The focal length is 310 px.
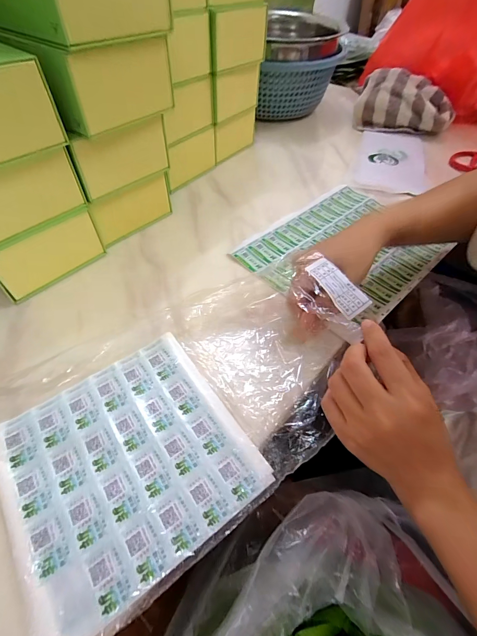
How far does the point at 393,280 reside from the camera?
15.29 inches

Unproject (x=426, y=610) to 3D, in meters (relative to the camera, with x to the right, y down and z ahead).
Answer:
(0.178, 0.276, 0.291)

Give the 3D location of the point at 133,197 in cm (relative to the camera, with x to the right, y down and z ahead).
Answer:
(-13.8, -15.8, 40.1)

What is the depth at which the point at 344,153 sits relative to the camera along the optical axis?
2.018ft

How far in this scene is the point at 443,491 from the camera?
220mm

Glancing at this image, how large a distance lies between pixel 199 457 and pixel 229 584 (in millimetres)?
174

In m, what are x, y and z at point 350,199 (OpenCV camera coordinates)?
(0.183, -0.194, 0.503)

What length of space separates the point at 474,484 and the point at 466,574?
15.3 centimetres

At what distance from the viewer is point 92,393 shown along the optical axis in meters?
0.281

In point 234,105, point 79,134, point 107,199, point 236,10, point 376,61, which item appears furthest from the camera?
point 376,61

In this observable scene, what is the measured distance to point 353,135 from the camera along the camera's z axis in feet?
2.195

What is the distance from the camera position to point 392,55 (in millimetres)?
739

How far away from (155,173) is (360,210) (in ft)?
1.032

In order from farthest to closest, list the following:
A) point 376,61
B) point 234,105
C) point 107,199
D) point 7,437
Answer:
point 376,61 > point 234,105 > point 107,199 > point 7,437

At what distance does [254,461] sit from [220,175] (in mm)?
475

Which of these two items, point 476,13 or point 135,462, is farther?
point 476,13

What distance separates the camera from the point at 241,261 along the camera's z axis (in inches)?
15.85

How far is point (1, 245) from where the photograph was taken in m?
0.310

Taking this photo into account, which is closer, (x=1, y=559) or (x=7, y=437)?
(x=1, y=559)

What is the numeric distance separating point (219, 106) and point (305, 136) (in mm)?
238

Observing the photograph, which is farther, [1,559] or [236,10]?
[236,10]

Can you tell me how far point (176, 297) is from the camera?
37.2 centimetres

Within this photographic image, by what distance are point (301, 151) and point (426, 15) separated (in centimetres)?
40.8
